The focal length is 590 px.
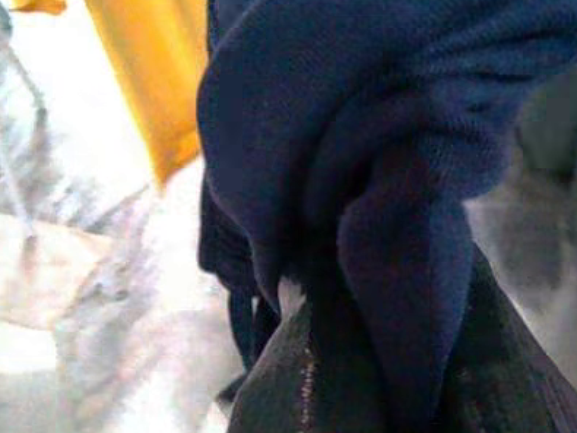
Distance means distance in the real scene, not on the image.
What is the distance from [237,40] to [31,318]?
101.9 centimetres

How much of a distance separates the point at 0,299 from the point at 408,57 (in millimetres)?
1085

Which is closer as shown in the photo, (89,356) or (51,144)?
(89,356)

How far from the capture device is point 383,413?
0.059 m

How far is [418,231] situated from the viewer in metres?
0.060

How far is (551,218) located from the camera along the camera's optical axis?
100.8 cm

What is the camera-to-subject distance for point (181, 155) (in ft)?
3.508

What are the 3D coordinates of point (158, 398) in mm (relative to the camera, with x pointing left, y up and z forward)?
(187, -264, 869)

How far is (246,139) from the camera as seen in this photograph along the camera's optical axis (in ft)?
0.259

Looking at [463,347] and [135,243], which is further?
[135,243]

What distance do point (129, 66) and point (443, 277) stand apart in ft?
2.861

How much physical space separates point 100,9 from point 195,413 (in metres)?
0.560

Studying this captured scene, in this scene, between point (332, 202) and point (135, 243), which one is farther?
point (135, 243)

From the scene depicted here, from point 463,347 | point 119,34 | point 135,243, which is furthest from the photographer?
point 135,243

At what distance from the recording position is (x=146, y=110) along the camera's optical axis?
3.042ft

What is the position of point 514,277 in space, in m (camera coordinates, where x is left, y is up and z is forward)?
(-0.367, -0.098, 0.931)

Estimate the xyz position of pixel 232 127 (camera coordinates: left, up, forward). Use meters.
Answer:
(0.007, 0.012, 0.080)

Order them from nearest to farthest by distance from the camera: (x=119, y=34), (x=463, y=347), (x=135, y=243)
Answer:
1. (x=463, y=347)
2. (x=119, y=34)
3. (x=135, y=243)

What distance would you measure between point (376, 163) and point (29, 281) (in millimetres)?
1078

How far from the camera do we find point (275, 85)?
7.3 centimetres

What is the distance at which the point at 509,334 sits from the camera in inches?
2.34

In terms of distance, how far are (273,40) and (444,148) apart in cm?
2.4

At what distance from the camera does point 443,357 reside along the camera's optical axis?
6.0 centimetres
